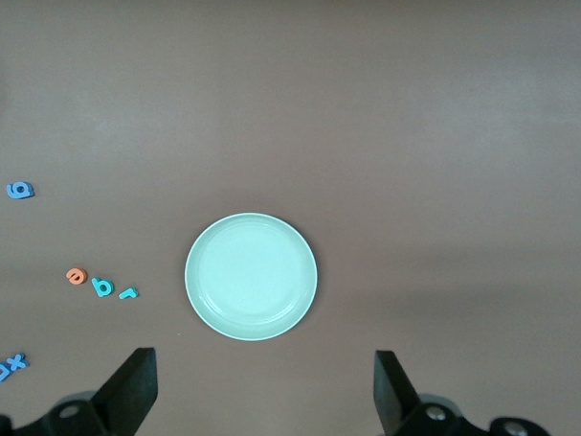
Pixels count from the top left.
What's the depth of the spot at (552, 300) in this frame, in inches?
~22.9 inches

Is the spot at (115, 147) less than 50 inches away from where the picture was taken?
yes

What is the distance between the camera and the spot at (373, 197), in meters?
~0.563 meters

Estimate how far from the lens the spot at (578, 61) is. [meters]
~0.539 meters

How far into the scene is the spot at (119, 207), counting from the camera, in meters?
~0.566 meters

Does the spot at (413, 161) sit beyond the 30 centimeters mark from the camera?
yes

